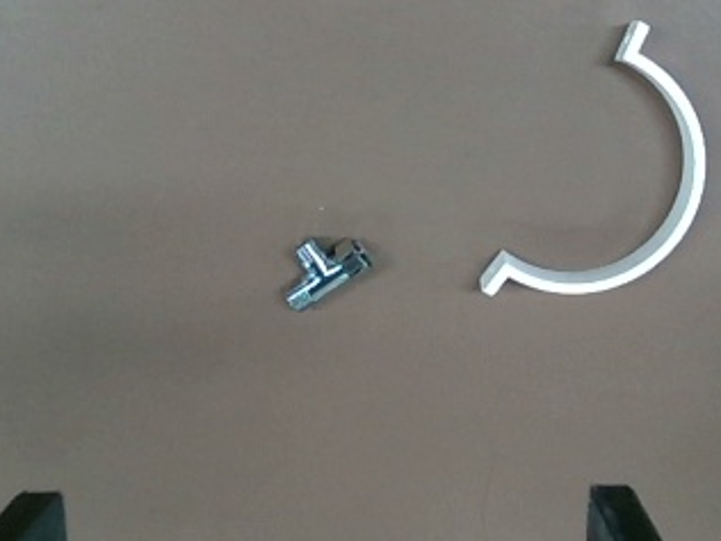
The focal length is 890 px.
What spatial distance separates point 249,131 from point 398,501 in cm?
27.0

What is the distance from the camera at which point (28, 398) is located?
0.618m

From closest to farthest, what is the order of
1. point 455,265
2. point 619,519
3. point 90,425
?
point 619,519 < point 455,265 < point 90,425

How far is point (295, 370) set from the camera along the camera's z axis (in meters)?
0.602

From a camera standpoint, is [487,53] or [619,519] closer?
[619,519]

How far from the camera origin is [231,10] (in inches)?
21.51

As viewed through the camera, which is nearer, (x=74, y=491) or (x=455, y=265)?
(x=455, y=265)

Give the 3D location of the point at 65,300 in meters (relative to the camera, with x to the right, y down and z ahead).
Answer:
(-0.196, 0.019, 0.599)

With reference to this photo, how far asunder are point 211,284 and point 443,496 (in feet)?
0.700

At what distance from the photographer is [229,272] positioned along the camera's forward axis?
0.588m

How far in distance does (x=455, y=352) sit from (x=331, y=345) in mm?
82

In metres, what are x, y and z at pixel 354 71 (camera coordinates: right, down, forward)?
(-0.004, -0.126, 0.551)

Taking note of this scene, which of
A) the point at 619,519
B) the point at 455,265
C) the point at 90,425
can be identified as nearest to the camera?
the point at 619,519

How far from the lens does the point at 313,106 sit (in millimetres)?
558

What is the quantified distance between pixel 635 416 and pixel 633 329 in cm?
6.0

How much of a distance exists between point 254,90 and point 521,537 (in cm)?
35.2

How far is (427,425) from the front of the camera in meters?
0.607

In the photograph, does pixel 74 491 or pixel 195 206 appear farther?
pixel 74 491

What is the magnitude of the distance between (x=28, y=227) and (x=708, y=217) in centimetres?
44.3

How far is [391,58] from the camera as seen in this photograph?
54.8 cm

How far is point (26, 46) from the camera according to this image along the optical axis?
0.559 metres

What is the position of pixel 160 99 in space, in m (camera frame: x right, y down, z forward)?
(-0.128, -0.110, 0.563)

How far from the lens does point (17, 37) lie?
0.558 metres
